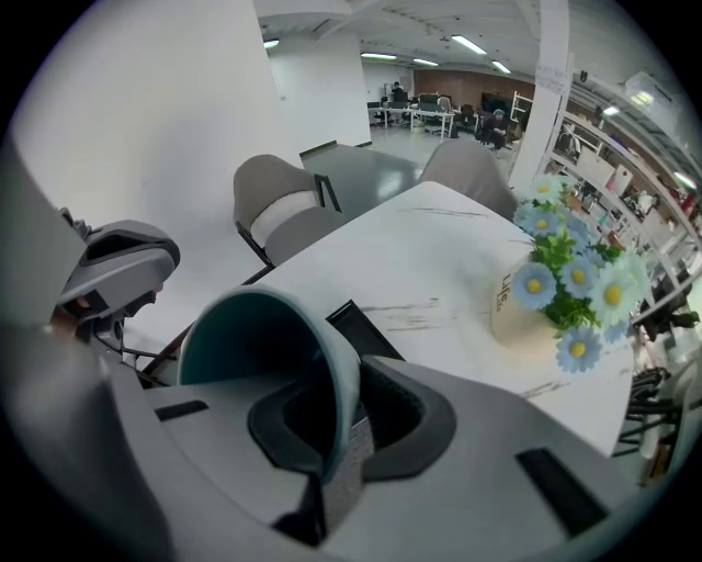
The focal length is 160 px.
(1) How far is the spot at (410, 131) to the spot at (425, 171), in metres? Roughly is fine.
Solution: 5.43 metres
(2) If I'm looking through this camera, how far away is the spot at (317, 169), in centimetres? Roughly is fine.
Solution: 248 centimetres
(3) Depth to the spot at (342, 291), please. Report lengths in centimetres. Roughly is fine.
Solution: 24 centimetres
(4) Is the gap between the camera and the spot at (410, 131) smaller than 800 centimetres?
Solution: yes
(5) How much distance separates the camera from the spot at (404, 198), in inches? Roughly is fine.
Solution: 14 inches
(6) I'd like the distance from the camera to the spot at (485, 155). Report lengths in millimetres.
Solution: 451 millimetres
